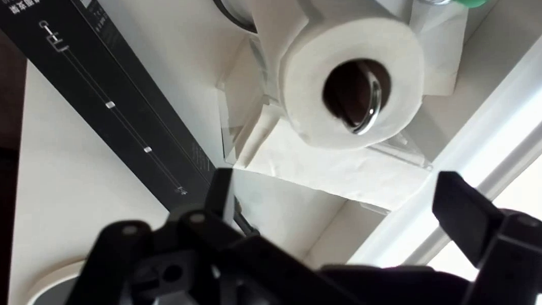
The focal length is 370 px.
Which is at less depth: point 39,230 or the roll at 322,43?
Answer:
It's the roll at 322,43.
From the viewpoint of this shot, is point 31,74 under 90 cm away?
Answer:
Yep.
Report the depth value at point 124,131. Use cm. Round it.
Answer:
It's roughly 51 cm from the lens.
